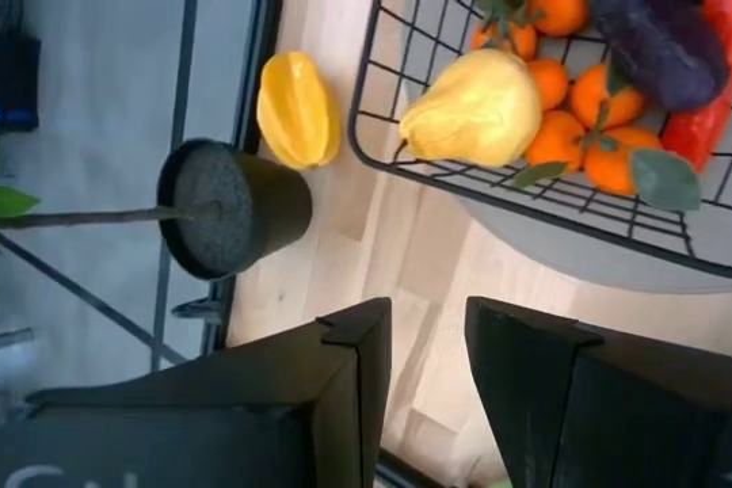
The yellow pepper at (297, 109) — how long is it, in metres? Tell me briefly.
That's around 0.103 m.
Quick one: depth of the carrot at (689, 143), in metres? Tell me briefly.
Somewhere near 0.279 m.
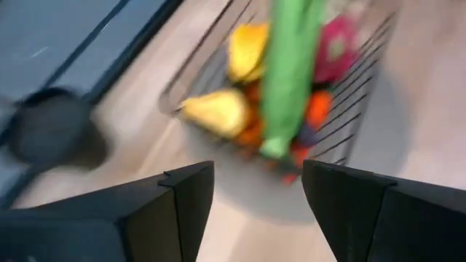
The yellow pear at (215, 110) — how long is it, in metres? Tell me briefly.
That's around 0.095 m.
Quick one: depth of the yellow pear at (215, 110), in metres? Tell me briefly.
Somewhere near 0.342 m.
